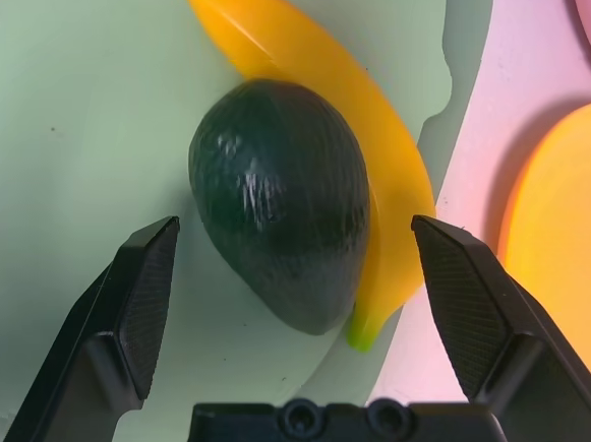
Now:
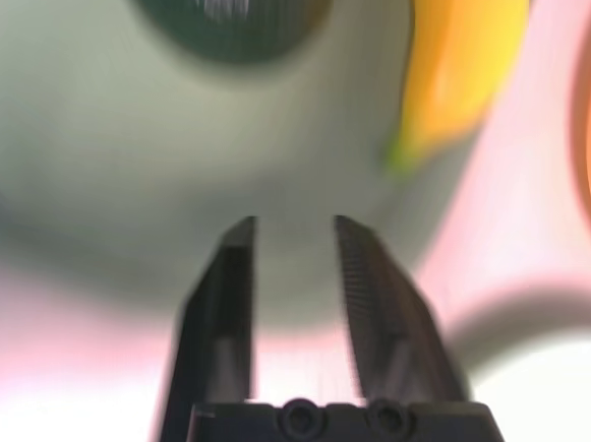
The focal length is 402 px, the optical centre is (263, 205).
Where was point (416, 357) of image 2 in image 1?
on the gripper
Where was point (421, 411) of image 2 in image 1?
on the gripper
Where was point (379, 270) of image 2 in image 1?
on the gripper
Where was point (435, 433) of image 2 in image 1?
on the gripper
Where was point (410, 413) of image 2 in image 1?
on the gripper
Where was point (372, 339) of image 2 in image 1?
on the gripper
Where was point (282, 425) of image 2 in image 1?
on the gripper
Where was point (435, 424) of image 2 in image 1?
on the gripper
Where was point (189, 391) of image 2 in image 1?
on the gripper
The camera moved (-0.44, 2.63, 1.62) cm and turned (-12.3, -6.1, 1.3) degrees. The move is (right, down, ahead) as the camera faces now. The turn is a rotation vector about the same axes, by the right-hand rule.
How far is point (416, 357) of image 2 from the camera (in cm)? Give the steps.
Same point in image 1: it moves with the camera, so can't triangulate
Estimated depth ≈ 7.8 cm
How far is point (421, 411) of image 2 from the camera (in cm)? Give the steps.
Same point in image 1: it moves with the camera, so can't triangulate
Estimated depth ≈ 6.1 cm
